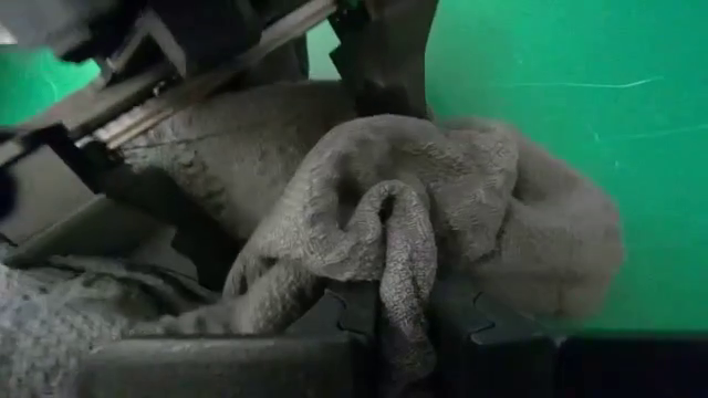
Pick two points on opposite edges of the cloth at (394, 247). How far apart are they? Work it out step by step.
True size ≈ 13.3 cm
Opposite edges: (212, 206), (603, 295)
Size in pixels = √((603 - 212)² + (295 - 206)²) = 401 px
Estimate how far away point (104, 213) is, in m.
0.10
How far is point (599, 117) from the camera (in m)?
0.15
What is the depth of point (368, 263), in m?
0.09
